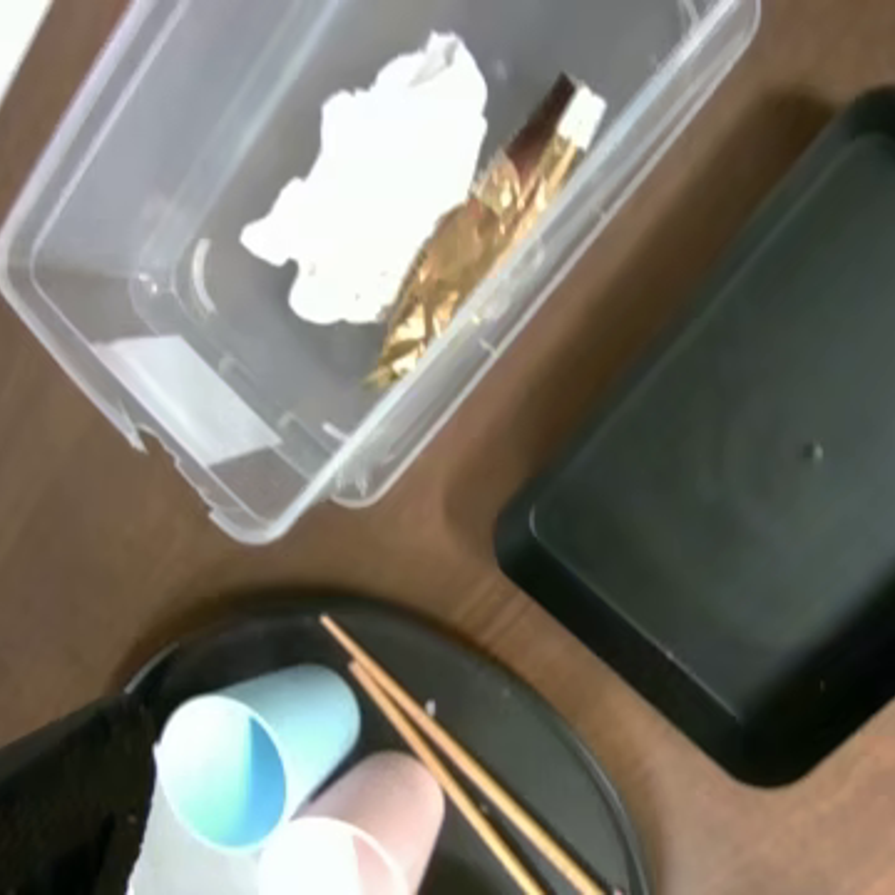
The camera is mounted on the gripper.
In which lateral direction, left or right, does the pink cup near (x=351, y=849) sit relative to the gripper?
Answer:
left
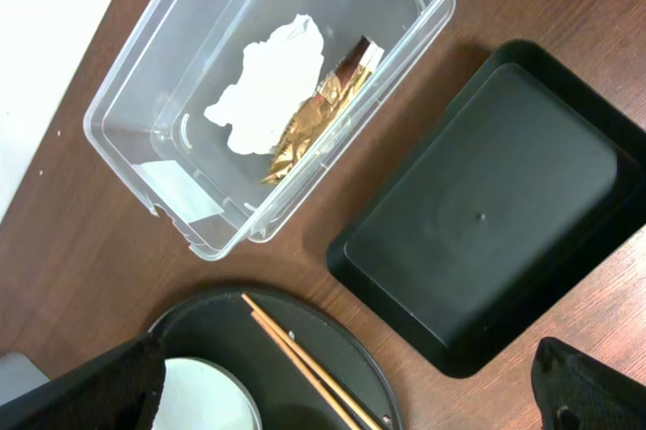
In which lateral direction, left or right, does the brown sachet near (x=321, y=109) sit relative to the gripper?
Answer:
left
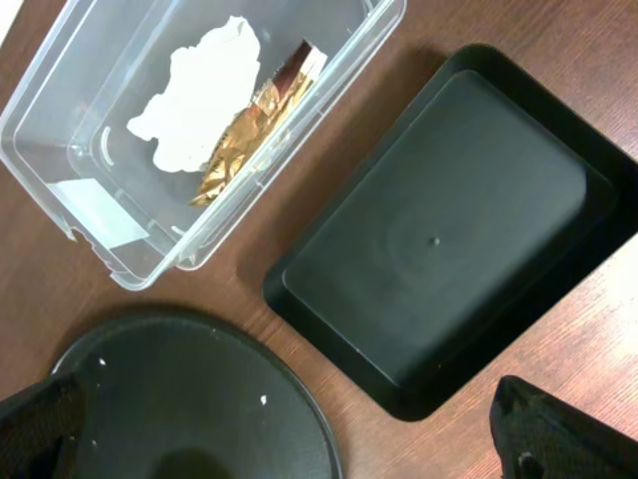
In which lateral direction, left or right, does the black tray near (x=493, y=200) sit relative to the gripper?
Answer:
right
